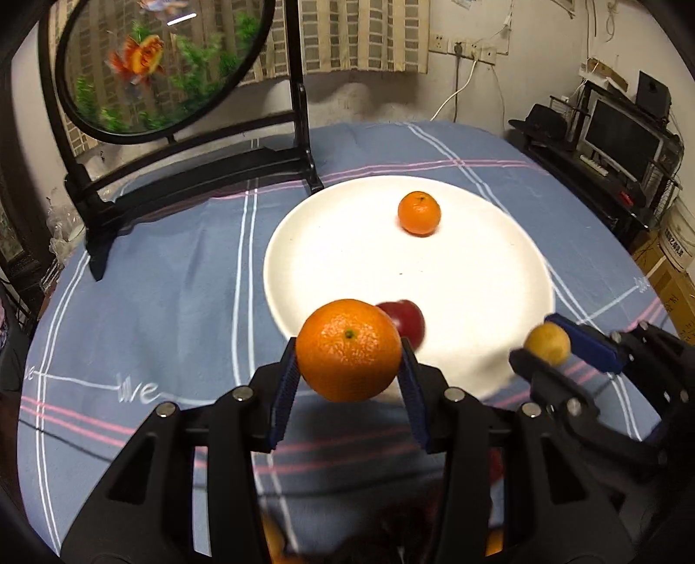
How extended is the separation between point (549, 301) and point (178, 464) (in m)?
0.253

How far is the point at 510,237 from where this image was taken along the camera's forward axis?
24.0cm

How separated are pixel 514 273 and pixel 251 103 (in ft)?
3.101

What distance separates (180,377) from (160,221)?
252 mm

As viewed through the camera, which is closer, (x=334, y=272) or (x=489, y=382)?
(x=489, y=382)

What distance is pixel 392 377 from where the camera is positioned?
0.325ft

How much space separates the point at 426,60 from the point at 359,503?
3.347 feet

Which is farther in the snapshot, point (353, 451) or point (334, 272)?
point (334, 272)

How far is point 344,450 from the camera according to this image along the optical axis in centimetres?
14.4

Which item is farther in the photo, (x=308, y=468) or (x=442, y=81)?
(x=442, y=81)

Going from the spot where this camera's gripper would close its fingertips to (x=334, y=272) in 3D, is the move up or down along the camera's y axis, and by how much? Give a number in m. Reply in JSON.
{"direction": "up", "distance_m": 0.037}

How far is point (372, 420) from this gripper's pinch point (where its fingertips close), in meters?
0.070

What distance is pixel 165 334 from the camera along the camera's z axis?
0.198 metres

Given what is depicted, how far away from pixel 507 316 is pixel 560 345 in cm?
10.4

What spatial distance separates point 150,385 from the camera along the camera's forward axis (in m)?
0.156

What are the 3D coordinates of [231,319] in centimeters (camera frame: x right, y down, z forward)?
(-9.7, 3.8, 20.8)

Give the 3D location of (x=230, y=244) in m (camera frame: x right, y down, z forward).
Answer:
(-0.129, -0.035, 0.275)

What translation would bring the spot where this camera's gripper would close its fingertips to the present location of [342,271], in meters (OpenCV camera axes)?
(-0.004, -0.038, 0.110)

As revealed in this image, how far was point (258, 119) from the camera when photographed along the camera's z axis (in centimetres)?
27.7

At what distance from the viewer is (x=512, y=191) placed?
0.316 metres

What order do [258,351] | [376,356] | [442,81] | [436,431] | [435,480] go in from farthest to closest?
[442,81]
[258,351]
[435,480]
[376,356]
[436,431]

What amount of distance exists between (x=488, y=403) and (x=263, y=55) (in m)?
0.968

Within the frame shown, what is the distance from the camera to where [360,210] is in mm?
282

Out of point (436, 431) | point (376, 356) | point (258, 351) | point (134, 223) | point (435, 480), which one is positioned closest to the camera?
point (436, 431)

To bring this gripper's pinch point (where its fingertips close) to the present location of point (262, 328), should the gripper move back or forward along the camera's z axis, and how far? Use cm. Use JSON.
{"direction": "forward", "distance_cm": 7.5}

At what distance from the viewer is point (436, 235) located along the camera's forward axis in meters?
0.268

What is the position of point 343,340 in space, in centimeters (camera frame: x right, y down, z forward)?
(-0.1, 2.4, 9.5)
